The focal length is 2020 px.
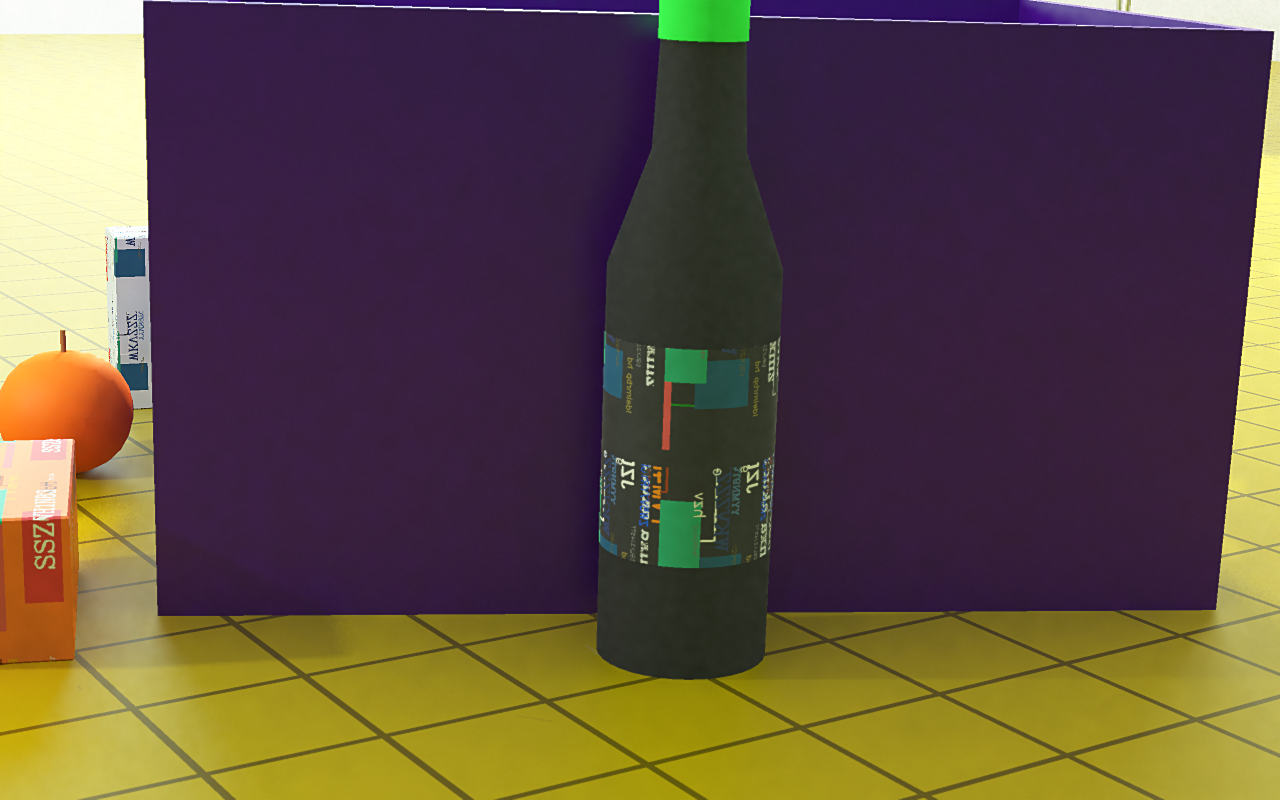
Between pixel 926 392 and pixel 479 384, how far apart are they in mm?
165

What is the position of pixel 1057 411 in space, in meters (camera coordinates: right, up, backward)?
(0.156, -0.004, -0.755)

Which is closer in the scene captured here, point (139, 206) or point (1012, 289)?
point (1012, 289)

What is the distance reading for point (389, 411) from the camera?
2.388ft

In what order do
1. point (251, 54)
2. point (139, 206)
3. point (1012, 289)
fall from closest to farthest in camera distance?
1. point (251, 54)
2. point (1012, 289)
3. point (139, 206)

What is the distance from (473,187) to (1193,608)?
0.320 meters

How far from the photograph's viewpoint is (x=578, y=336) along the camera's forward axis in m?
0.729

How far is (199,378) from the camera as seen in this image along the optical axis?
718mm

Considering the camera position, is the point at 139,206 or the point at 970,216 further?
the point at 139,206

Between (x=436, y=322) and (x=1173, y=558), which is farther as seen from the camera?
(x=1173, y=558)

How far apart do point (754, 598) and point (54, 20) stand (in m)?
3.680

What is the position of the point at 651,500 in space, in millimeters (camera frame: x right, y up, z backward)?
(4, -34, -679)

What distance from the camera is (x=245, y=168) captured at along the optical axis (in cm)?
70.3

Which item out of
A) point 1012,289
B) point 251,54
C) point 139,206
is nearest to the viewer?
point 251,54

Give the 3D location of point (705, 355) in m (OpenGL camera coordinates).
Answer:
(0.022, 0.015, -0.665)

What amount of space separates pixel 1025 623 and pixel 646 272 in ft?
0.695

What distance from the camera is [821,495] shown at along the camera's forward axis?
0.753 metres

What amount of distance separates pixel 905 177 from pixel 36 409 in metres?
0.403

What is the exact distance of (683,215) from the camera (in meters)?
0.662

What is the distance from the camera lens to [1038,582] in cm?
77.0

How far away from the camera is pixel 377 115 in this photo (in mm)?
703

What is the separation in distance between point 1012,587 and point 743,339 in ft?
0.569

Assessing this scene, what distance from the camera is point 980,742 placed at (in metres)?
0.645
